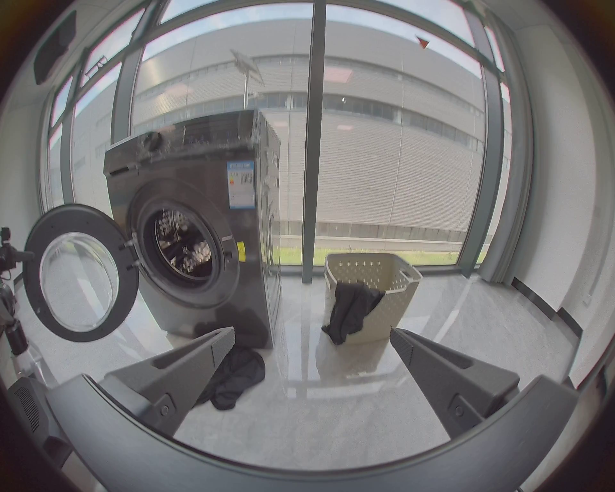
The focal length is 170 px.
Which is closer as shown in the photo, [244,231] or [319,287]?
[244,231]

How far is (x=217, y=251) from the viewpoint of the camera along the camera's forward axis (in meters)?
0.447

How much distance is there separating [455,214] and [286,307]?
1496 mm

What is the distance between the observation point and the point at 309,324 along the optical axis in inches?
31.48

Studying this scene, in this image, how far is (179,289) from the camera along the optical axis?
1.646 ft

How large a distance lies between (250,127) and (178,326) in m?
0.815

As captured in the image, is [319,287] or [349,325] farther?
[319,287]

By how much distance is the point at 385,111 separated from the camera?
78.4 centimetres

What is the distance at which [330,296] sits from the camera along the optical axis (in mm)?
630

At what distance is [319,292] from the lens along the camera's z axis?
103.2cm

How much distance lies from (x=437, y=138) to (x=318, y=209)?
1.000 metres

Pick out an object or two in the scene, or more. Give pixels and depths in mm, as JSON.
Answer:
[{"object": "basket", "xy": [392, 313], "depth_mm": 629}]

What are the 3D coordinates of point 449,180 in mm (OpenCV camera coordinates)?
(1074, -497, 979)

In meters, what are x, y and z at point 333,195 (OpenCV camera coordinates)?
(0.167, -0.316, 1.031)

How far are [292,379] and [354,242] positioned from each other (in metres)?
0.929

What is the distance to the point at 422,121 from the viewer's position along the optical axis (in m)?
0.801

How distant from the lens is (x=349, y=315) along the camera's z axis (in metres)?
0.511

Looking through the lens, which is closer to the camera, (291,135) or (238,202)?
(238,202)
